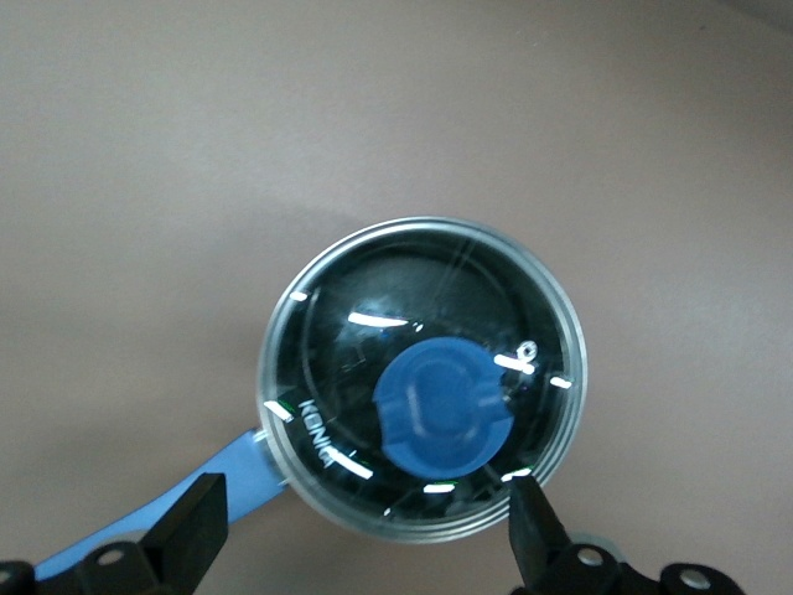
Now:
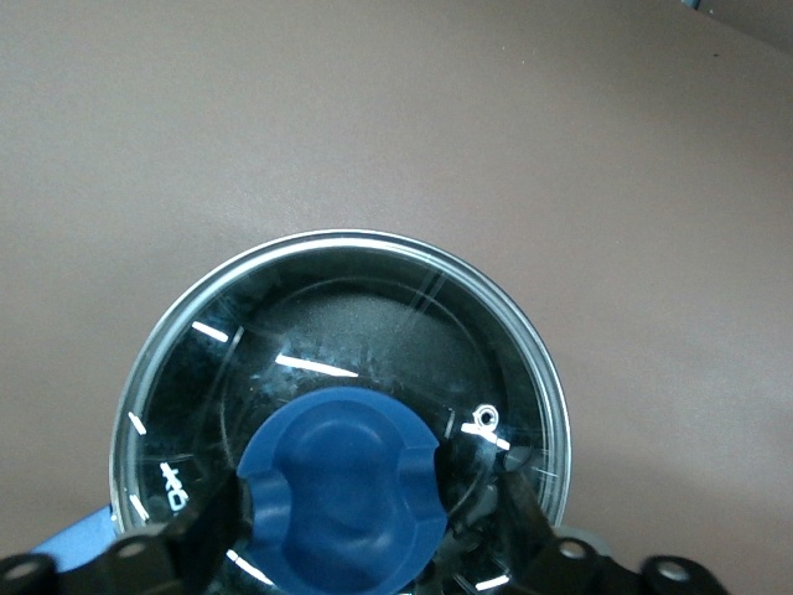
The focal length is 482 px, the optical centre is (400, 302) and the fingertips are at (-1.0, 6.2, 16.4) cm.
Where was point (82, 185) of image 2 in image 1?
[168, 177]
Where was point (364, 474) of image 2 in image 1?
[455, 394]
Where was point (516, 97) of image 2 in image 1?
[529, 77]
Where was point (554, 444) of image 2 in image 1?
[573, 368]
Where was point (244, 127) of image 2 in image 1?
[299, 117]
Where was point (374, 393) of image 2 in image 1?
[458, 341]
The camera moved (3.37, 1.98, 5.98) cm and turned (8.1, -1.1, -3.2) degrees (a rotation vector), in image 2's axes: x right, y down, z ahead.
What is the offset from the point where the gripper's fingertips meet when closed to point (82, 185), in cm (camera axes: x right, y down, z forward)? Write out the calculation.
Match in image 1: (168, 177)
Lens distortion: small
With the camera's turn undone = (168, 177) rotated by (-8.1, 1.1, 3.2) degrees = (191, 236)
Disparity in x = 191 - 82 = 109 px
Pixels from centre = 191 - 400 = -209 px
Depth = (focal length * move right - pixels from centre * move ahead) / disparity = (482 * 3.37 - (-209) * 5.98) / 109 = (1624.34 - (-1249.82)) / 109 = 2874.16 / 109 = 26.4 cm
Right of the camera: about -17.7 cm
Down from the camera: about -6.5 cm
Offset = (right, down, depth) - fingertips = (-17.7, -6.5, 26.4) - (-1.0, 6.2, 16.4) = (-16.7, -12.7, 10.0) cm
Would the fingertips close on that exact spot? no
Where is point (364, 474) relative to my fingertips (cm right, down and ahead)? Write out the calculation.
Match in image 1: (455, 394)
Lens distortion: small
With the camera's turn undone = (455, 394) rotated by (-8.1, 1.1, 3.2) degrees = (459, 471)
Disparity in x = 459 - 364 = 95 px
Pixels from centre = 459 - 400 = 59 px
Depth = (focal length * move right - pixels from centre * move ahead) / disparity = (482 * 3.37 - 59 * 5.98) / 95 = (1624.34 - 352.82) / 95 = 1271.52 / 95 = 13.4 cm
Right of the camera = (x - centre x) * depth / focal length = (364 - 400) * 13.4 / 482 = -1.0 cm
Down from the camera = (y - centre y) * depth / focal length = (474 - 302) * 13.4 / 482 = 4.8 cm
Offset = (right, down, depth) - fingertips = (-1.0, 4.8, 13.4) - (-1.0, 6.2, 16.4) = (0.0, -1.4, -3.0) cm
Would the fingertips close on that exact spot? maybe
